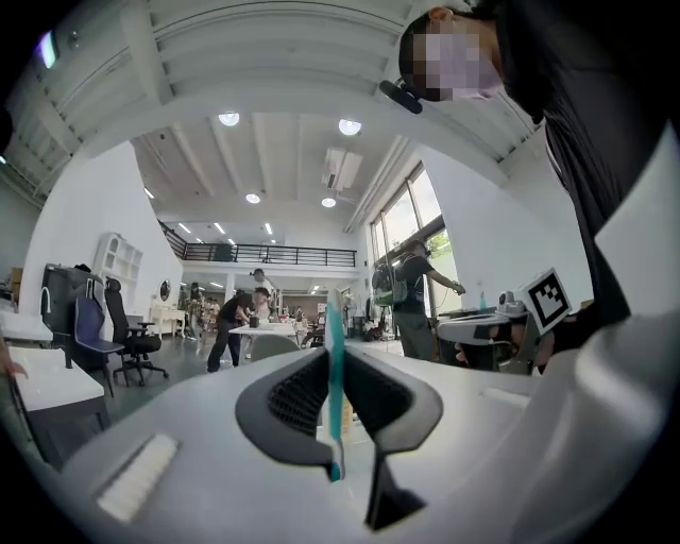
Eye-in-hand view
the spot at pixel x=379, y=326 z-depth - 5.02 metres
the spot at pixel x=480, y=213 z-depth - 1.95 metres
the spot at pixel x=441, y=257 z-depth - 3.15 metres
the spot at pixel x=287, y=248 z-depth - 6.61 metres
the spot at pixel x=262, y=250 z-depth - 6.51 metres
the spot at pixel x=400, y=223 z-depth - 4.75 metres
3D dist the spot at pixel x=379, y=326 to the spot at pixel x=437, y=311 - 2.27 metres
